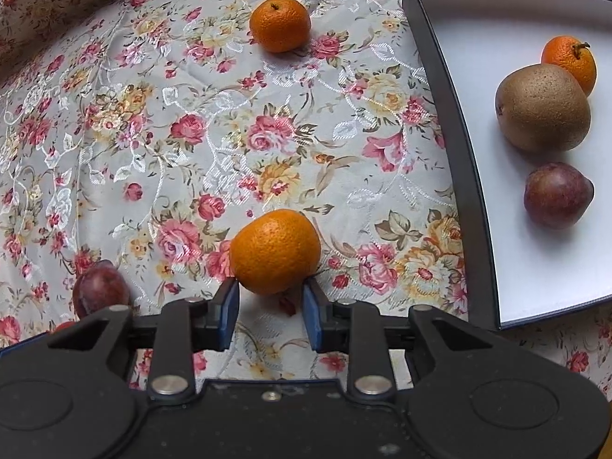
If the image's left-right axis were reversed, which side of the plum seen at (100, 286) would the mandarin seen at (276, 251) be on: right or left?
left
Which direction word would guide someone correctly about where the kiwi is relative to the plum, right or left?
right
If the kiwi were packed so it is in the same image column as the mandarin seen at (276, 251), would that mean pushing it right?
no
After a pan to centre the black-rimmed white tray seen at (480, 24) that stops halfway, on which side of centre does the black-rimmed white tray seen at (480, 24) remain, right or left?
right
